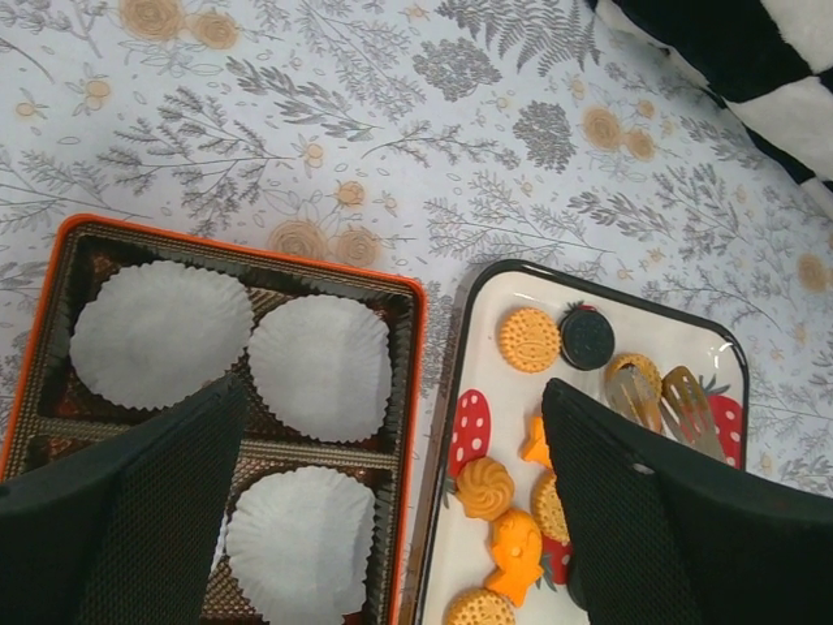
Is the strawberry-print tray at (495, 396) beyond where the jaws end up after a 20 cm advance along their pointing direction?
no
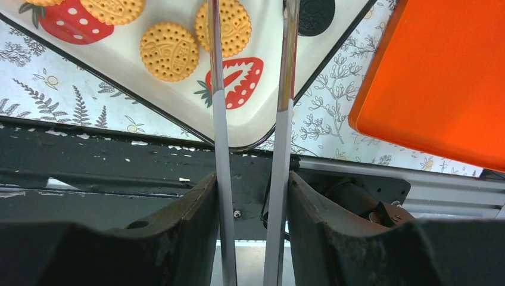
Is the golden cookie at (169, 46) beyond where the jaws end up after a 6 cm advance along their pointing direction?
yes
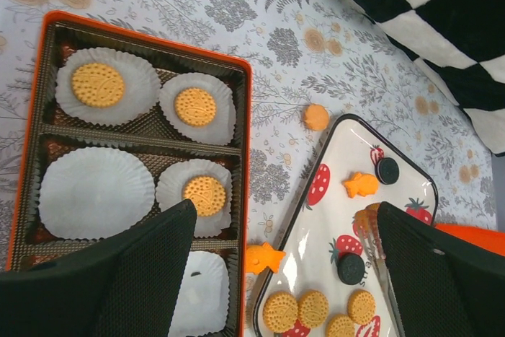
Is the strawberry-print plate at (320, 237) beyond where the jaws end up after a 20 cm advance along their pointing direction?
no
